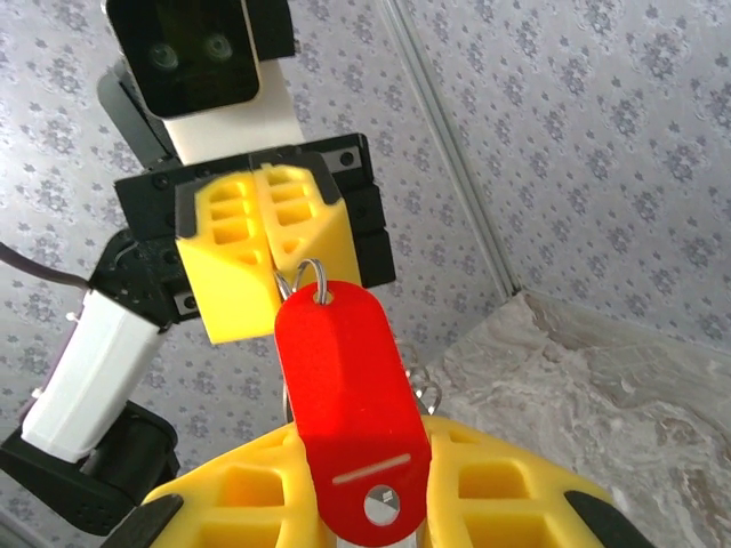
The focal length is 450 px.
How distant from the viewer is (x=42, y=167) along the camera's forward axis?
64.7 cm

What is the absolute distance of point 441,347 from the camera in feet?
3.32

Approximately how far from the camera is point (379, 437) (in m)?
0.08

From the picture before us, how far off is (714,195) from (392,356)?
0.61m

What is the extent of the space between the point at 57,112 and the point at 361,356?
0.76 meters

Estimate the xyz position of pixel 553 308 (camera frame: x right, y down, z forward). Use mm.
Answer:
(370, 68, 883)

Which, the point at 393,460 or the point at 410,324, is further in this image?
the point at 410,324

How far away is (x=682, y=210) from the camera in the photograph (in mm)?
572

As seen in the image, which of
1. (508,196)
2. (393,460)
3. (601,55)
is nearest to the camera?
(393,460)

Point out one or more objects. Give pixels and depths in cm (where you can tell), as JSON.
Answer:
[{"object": "patterned wall", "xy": [593, 137], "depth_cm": 62.0}, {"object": "small wire ring", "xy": [307, 277]}, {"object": "red key", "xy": [348, 388], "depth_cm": 8.0}]

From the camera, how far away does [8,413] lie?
2.271 feet

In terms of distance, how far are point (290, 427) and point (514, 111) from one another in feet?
2.43

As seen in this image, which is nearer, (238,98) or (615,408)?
(238,98)

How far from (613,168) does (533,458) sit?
0.66 m

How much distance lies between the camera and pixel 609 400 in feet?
2.15

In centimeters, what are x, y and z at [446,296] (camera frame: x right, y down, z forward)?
(17.4, 4.8, 98.4)

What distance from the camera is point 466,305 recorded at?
3.324 ft

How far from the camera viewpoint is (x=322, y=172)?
0.496 feet
